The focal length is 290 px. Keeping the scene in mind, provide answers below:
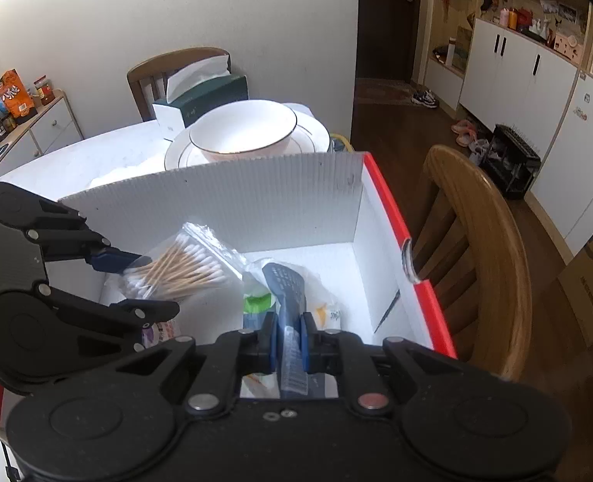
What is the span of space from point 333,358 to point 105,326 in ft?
0.376

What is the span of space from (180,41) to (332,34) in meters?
0.594

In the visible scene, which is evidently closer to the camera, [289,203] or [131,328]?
[131,328]

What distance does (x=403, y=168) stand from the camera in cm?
161.4

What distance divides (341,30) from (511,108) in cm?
130.9

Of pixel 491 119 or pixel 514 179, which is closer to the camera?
pixel 514 179

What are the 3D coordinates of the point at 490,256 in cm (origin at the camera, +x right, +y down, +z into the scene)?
(22.6, 1.6, 28.1)

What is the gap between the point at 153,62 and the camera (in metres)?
0.862

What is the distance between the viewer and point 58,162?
0.456 metres

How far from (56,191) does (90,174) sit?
0.084 meters

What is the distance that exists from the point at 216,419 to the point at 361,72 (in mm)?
2996

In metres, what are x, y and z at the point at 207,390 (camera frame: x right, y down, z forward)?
(-0.020, 0.034, 0.058)

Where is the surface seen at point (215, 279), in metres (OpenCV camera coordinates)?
(-0.059, 0.028, 0.204)

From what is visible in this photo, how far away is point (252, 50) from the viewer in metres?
0.939

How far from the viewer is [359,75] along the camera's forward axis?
2.446 meters

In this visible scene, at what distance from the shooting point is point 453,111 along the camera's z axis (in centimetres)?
205.2

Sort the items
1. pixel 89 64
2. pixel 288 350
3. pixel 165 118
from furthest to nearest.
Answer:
pixel 89 64 > pixel 165 118 > pixel 288 350

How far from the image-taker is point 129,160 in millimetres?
419

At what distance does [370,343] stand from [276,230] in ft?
0.427

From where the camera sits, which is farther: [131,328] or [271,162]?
[271,162]

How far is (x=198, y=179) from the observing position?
212 mm

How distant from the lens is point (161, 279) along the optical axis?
0.619 ft

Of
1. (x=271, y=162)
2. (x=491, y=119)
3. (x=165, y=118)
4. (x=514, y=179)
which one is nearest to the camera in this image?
(x=271, y=162)
